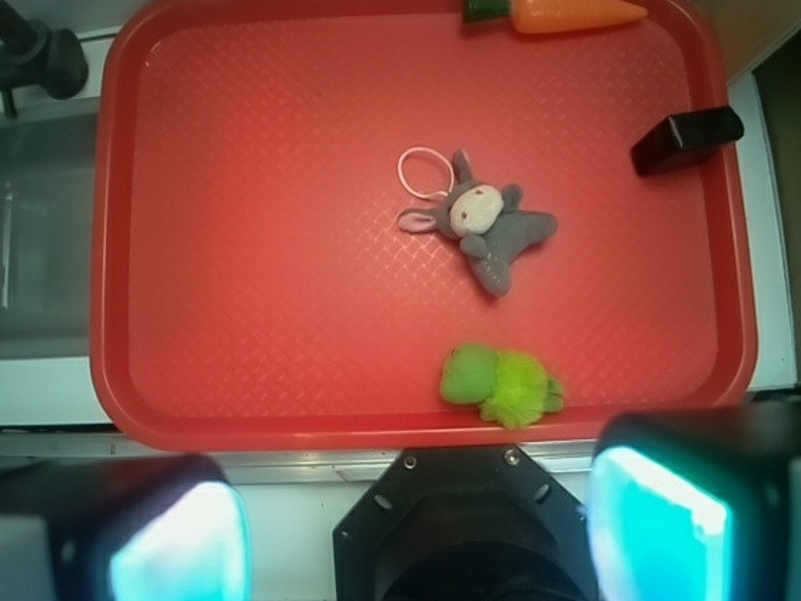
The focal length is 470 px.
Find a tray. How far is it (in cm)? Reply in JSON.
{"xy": [276, 252], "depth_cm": 30.0}
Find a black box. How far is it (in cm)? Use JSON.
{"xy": [685, 140], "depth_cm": 26.8}
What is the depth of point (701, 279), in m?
0.303
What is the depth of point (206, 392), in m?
0.291
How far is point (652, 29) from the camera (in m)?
0.320
